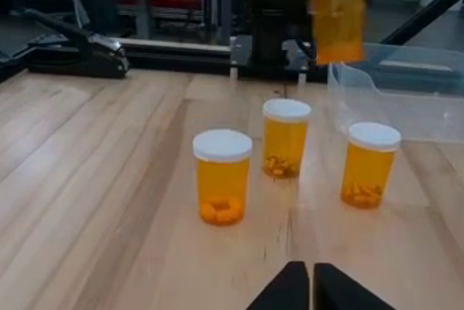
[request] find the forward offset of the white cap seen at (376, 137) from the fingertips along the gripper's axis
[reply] I'd say 284 millimetres.
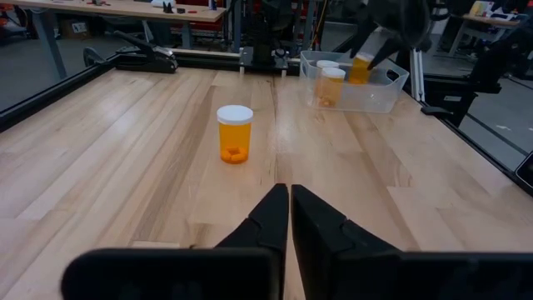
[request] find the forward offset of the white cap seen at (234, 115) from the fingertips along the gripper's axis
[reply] I'd say 239 millimetres.
